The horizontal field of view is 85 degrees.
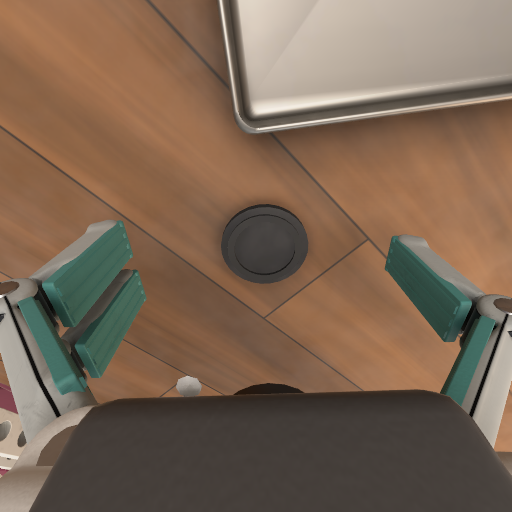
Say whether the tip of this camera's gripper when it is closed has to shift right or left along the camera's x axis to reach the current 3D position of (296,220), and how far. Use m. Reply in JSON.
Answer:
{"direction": "right", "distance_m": 0.020}

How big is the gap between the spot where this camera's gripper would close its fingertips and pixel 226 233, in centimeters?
3.6

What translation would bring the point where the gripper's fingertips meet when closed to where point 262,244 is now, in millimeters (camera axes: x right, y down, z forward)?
(1, -7, 30)

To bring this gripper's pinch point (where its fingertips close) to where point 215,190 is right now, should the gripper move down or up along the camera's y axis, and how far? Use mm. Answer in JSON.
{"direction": "up", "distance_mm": 36}

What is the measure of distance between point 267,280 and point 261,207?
1.94 inches

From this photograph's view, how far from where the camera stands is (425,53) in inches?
4.62

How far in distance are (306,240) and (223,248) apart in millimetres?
49

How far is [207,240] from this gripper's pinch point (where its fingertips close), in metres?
0.05

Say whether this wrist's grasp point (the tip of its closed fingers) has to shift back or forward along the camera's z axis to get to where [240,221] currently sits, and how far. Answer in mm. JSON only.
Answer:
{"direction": "forward", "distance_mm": 23}

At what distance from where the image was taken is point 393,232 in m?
0.17

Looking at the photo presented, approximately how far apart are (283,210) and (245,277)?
0.05 m

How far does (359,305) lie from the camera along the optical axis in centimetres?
19.4

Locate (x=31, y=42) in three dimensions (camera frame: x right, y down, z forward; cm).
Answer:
(-9.6, -9.2, 11.8)

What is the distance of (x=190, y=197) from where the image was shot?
0.15 meters

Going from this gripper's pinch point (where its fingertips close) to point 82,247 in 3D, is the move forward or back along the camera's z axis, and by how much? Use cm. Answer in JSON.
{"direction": "back", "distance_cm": 3.4}

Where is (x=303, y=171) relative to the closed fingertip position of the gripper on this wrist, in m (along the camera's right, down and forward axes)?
(0.023, -0.045, 0.014)

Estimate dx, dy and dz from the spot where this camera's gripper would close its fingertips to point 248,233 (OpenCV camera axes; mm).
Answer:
(-7, -14, 27)

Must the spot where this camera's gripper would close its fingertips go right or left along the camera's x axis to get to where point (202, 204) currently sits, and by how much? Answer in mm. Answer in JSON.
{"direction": "left", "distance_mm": 33}

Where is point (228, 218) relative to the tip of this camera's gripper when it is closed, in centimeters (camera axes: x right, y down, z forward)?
(-1.8, -2.2, 2.7)

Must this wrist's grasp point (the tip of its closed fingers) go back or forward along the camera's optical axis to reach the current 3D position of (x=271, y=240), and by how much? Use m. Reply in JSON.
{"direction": "forward", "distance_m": 0.029}
